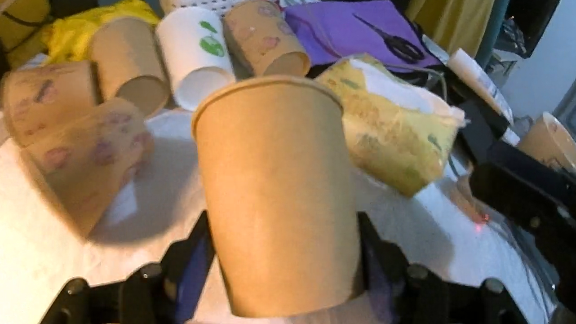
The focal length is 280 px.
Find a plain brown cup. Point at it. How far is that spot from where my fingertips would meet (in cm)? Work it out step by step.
Where the fingertips would meet: pixel (281, 220), depth ≈ 13.1 cm
Plain brown cup: pixel (280, 191), depth ≈ 8.9 cm
Ahead = object depth - fingertip depth = 8.9 - 13.1 = -4.2 cm
Right of the fingertips ≈ 0.0 cm
Down from the fingertips ≈ -2.1 cm
Straight-line distance = √(ahead² + right² + down²) = √((-4.2)² + 0.0² + (-2.1)²) = 4.7 cm
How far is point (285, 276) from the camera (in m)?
0.080
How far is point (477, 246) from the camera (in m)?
0.191
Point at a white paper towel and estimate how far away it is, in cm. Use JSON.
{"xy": [404, 89], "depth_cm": 18.8}
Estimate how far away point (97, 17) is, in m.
0.210
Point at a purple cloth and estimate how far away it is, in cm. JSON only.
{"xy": [352, 29], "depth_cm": 32.3}
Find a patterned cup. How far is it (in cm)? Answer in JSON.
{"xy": [266, 38], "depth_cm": 23.7}
